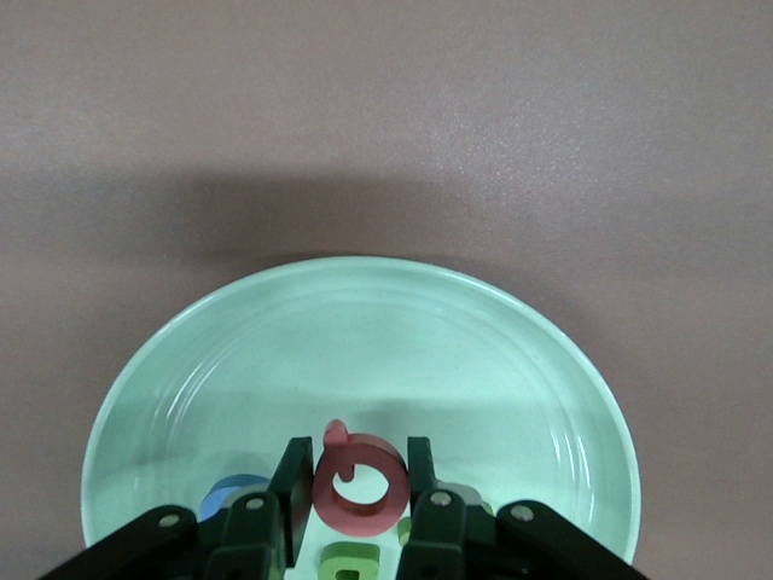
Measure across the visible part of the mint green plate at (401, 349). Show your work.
True size ≈ 17.2 cm
Edges: (108, 397), (621, 413)
Size in the image = √((621 − 108)² + (413 − 397)²) = 513 px
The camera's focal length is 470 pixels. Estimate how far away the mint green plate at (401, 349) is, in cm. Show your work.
Depth = focal length × true size / size in the image = 470 × 17.2 / 513 = 15.8 cm
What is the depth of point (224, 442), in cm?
18.3
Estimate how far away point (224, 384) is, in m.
0.18
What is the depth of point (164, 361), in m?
0.16
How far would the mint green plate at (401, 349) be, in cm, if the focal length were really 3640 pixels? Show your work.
Depth = focal length × true size / size in the image = 3640 × 17.2 / 513 = 122.0 cm
